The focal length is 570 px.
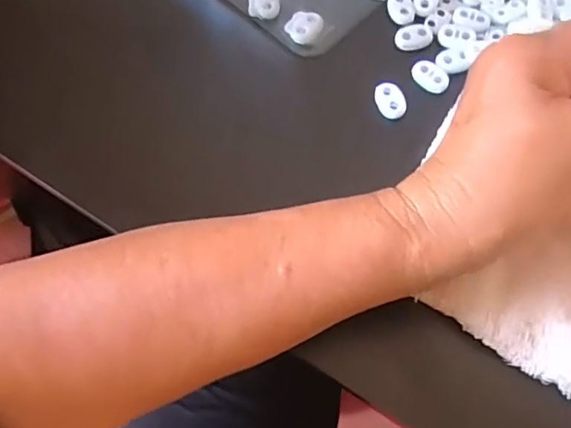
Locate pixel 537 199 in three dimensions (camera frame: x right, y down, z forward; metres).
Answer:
(0.093, -0.005, 0.207)

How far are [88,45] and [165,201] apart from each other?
0.107 m

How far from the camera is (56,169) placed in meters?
0.332

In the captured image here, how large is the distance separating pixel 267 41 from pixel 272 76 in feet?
0.072

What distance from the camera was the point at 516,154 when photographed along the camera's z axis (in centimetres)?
20.8

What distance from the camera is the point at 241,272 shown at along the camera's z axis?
0.746 feet

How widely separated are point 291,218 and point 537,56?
11.4 cm

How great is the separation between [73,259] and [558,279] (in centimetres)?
21.8

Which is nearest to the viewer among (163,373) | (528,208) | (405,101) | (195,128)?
(528,208)

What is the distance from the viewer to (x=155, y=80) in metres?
0.357

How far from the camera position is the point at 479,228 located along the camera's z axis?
21.3 centimetres

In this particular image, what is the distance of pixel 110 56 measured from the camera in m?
0.353

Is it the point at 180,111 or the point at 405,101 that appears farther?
the point at 180,111

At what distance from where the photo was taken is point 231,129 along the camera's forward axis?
358 mm

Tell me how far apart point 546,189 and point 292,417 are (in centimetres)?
35.1

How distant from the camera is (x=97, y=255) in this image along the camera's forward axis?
242 millimetres

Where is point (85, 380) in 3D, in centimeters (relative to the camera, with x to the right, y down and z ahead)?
(-8.0, 6.7, 22.9)

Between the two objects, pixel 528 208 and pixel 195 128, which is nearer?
pixel 528 208

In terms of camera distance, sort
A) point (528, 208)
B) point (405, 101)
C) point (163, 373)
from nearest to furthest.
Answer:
point (528, 208) → point (163, 373) → point (405, 101)

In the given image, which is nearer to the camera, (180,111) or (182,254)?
(182,254)

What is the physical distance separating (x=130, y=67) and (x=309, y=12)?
117mm

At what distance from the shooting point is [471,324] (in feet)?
0.865

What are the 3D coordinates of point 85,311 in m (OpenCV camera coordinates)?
(-0.081, 0.039, 0.231)
